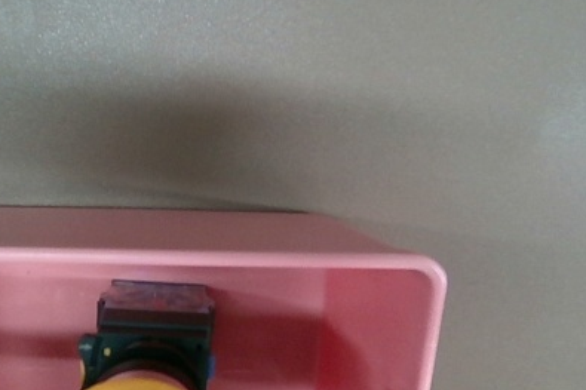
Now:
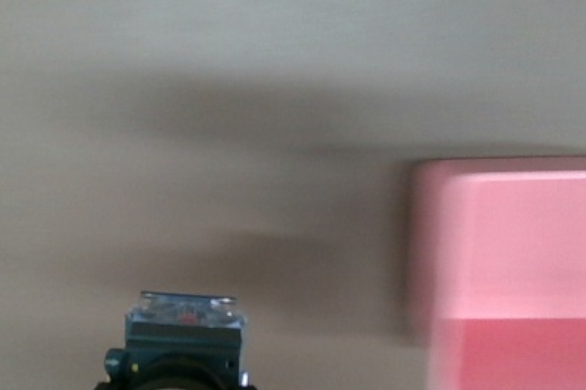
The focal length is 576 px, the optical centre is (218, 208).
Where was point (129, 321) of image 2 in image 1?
moved
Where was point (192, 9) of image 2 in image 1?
out of view
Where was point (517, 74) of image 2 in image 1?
[104, 79]
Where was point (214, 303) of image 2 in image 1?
moved
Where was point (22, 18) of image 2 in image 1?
out of view
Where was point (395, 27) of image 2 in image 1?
out of view
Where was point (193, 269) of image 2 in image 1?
out of view
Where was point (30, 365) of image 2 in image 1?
out of view
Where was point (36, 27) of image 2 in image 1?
out of view
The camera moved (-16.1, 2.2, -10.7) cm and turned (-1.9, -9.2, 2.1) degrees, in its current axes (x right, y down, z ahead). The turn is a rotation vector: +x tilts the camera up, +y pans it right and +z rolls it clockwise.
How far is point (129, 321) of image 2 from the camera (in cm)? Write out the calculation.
In image 1: it moved, so can't triangulate
Depth by eye ≈ 15.9 cm
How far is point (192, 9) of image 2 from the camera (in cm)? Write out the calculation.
In image 1: out of view, so can't triangulate
Depth by eye ≈ 29.3 cm
